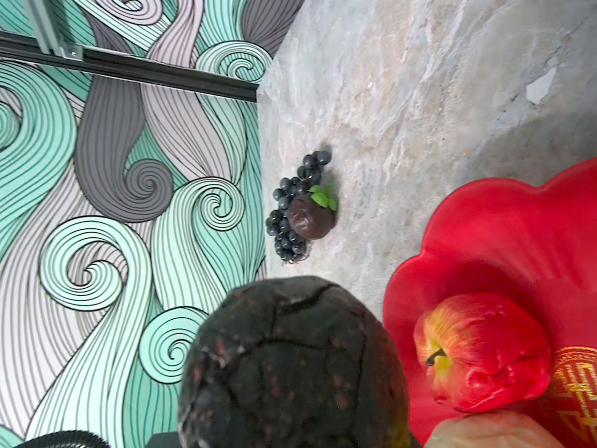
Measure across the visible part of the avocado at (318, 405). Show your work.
Real size ≈ 4.7 cm
Edge pixels: (179, 405), (408, 405)
Apparent size = 408 - 179 = 229 px
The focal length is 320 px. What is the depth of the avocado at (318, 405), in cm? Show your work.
Distance = focal length × real size / apparent size = 320 × 4.7 / 229 = 6.6 cm
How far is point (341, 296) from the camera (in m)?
0.08
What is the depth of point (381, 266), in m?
0.35
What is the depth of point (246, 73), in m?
0.74
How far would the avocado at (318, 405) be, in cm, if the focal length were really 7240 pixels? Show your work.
Distance = focal length × real size / apparent size = 7240 × 4.7 / 229 = 148.6 cm
